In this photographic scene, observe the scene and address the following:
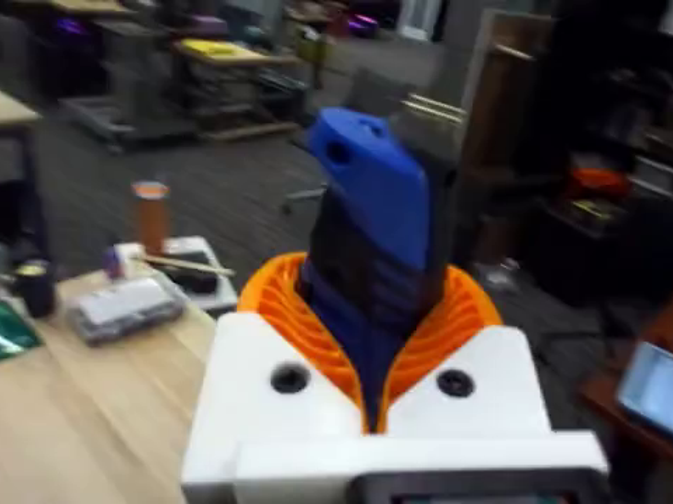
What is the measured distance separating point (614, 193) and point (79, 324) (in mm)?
3402

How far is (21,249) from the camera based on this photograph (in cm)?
220.0

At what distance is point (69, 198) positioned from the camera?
337.3cm

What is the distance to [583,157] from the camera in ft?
11.470

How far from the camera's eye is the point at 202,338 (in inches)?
39.87

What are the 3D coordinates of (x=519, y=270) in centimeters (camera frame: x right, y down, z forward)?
(125.1, 12.9, 346.4)

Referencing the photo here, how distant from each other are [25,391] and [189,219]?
2.650 metres

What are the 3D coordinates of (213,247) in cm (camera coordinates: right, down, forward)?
(-74.5, -3.1, 315.6)

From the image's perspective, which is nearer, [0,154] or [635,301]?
[635,301]

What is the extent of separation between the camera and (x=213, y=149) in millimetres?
4587

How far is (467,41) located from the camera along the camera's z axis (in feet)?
10.215

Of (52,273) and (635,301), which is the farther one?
(635,301)

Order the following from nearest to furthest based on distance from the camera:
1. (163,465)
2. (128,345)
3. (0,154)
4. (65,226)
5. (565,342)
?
(163,465) < (128,345) < (565,342) < (65,226) < (0,154)

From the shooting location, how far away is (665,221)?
3.055 m

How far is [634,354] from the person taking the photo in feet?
3.896

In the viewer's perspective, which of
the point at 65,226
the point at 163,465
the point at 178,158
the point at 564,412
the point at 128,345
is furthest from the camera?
the point at 178,158

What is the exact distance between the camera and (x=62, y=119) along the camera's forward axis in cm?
460.7

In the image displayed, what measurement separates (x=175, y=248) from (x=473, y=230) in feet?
6.482

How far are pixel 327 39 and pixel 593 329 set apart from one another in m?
3.595

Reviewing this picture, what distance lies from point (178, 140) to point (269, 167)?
0.903 meters

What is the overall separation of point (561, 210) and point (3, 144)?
3.894m

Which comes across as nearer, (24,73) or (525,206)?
(525,206)

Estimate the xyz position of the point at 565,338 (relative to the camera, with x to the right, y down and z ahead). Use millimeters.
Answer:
(1246, 469, 2748)
